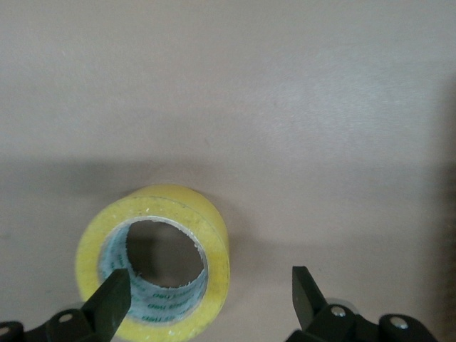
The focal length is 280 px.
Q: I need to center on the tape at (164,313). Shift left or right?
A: Easy: left.
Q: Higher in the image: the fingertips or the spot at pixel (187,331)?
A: In the image, the fingertips appear higher than the spot at pixel (187,331).
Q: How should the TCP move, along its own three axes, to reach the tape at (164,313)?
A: You'd move 3.7 cm to the left, 4.8 cm down and 3.2 cm forward.
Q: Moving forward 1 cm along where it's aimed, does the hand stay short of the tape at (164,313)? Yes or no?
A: yes
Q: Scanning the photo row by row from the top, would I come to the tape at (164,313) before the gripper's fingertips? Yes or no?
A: No.
